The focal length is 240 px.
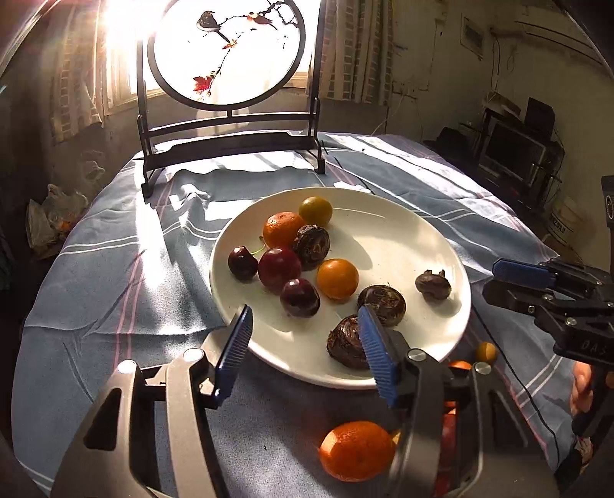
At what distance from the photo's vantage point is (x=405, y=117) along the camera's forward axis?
1126 millimetres

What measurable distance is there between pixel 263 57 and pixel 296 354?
1.580 ft

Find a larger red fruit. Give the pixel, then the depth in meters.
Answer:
[279, 269], 0.196 meters

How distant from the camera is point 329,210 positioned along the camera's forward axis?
277mm

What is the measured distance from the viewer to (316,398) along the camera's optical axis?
14.6cm

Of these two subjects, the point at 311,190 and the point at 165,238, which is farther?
the point at 311,190

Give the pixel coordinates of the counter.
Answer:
(115, 291)

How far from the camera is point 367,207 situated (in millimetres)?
305

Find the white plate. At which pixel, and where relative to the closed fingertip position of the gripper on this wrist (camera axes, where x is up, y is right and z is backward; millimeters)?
(403,238), offset (52, 125, -150)

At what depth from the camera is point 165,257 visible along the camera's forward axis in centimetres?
22.7

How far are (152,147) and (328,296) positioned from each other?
0.44m

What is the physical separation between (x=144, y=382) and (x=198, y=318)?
12.2 centimetres

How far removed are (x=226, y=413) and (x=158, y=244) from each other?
0.21m

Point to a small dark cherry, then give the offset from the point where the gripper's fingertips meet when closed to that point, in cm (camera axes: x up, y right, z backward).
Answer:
(243,262), offset (2.5, -5.4, -7.5)

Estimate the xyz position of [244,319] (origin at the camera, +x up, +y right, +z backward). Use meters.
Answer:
(-0.032, -0.029, -0.107)

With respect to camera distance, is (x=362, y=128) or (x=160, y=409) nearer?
(x=160, y=409)

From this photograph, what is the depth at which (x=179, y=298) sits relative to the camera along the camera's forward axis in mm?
192

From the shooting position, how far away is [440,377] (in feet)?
0.20

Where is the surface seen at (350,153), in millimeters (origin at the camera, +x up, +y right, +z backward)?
(252, 118, -557)

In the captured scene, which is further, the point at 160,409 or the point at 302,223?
the point at 302,223

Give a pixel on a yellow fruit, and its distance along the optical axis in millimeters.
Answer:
[315,211], 269 millimeters

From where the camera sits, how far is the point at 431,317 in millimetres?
196
